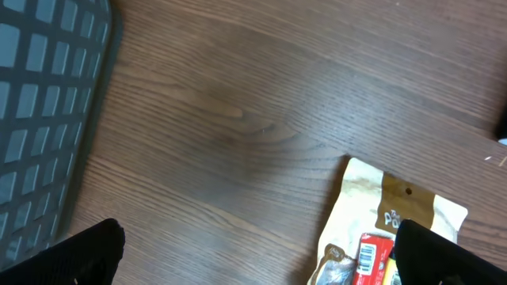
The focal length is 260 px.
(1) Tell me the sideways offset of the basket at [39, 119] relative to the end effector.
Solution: left by 18 cm
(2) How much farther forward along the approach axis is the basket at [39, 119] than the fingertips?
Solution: about 13 cm
